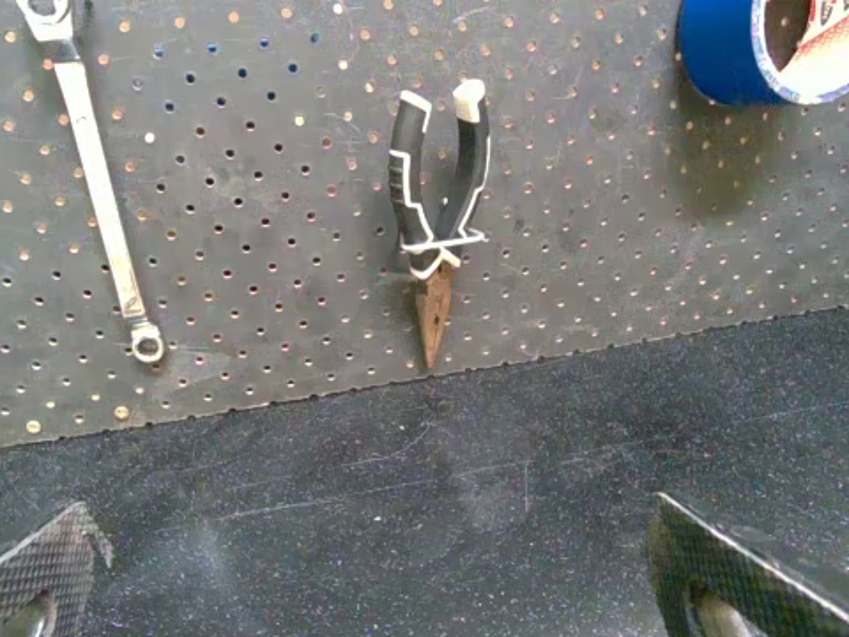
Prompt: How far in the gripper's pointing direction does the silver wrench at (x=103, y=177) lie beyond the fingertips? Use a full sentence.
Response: Ignoring sideways offset, the silver wrench at (x=103, y=177) is ahead of the fingertips along the approach axis by 0.212 m.

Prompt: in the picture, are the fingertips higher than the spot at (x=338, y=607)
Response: Yes.

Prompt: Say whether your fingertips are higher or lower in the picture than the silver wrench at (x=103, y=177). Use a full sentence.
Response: The fingertips are lower in the picture.

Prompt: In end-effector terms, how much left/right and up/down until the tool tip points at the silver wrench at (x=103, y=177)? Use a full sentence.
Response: The in-plane displacement between the gripper axis and the silver wrench at (x=103, y=177) amounts to 0.141 m left and 0.009 m up.

